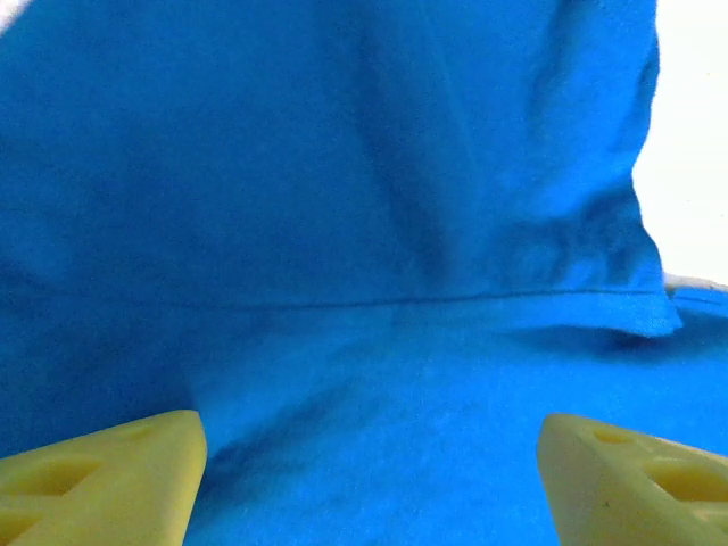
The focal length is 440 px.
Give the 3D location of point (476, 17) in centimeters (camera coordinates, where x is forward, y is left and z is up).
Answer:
(13.8, -3.5, 8.0)

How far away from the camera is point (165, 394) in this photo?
0.104 m

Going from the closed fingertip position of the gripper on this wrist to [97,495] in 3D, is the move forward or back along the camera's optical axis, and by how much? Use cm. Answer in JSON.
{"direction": "back", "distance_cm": 3.2}

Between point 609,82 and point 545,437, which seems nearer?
point 545,437

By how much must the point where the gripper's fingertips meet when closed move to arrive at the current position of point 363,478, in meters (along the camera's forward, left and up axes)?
(0.028, 0.001, -0.022)

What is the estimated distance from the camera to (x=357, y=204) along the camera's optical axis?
125 millimetres

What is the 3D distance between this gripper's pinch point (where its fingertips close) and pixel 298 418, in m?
0.030

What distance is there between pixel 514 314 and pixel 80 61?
136mm

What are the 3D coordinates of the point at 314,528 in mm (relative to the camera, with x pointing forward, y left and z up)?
(116, 13, -67)

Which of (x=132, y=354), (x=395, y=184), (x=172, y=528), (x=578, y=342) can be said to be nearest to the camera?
(x=172, y=528)

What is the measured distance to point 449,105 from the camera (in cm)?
13.4

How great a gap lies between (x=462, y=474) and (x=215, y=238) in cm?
9.9

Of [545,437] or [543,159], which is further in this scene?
[543,159]

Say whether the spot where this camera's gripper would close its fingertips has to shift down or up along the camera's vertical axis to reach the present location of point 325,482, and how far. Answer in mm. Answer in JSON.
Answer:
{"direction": "down", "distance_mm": 22}

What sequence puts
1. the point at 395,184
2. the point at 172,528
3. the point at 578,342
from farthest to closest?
1. the point at 578,342
2. the point at 395,184
3. the point at 172,528

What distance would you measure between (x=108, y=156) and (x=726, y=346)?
217 millimetres

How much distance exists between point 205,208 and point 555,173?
112 millimetres

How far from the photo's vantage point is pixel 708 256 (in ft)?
0.590

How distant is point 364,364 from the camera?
0.123 m

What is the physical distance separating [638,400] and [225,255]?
0.493ft

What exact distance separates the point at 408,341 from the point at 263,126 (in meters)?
0.072

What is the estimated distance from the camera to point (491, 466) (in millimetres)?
136

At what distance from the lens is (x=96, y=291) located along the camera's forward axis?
0.338 ft

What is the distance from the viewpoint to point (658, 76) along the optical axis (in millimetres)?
167

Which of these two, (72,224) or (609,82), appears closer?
(72,224)

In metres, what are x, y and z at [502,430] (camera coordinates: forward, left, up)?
(0.137, -0.043, -0.049)

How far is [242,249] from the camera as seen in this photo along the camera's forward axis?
0.115m
